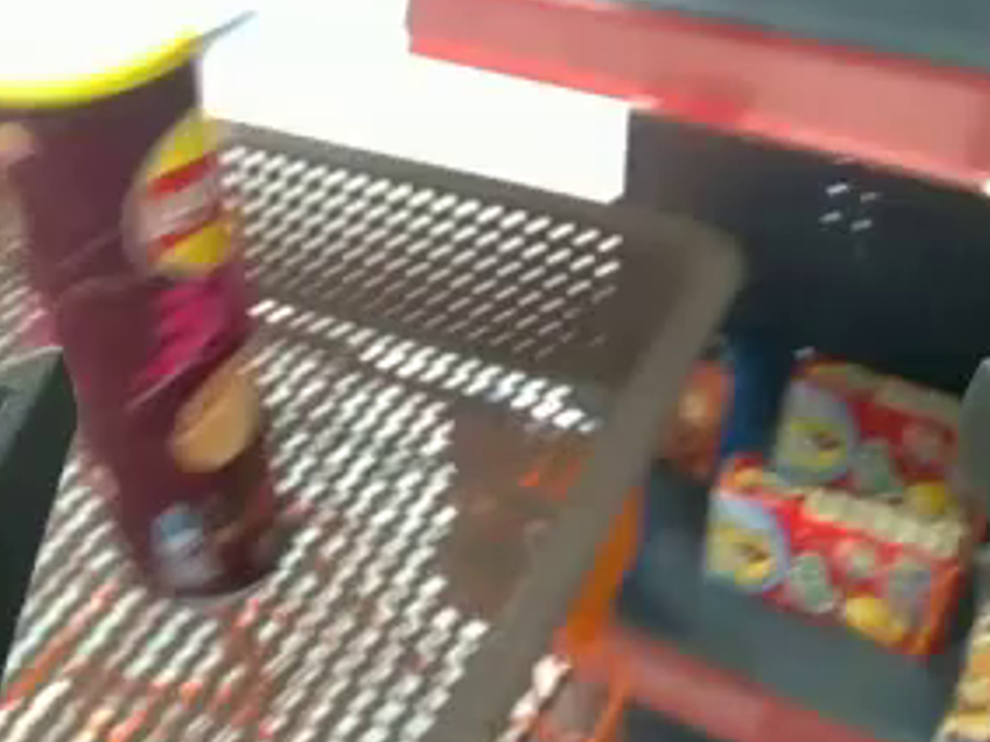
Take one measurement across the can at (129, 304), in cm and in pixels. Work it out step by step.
True span ≈ 5.7 cm
Opposite edges: (53, 335), (241, 259)
Span in pixels = √((241 − 53)² + (335 − 259)²) = 203 px
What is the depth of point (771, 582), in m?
0.749
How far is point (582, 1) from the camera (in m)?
0.499
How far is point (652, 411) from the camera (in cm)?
38.2
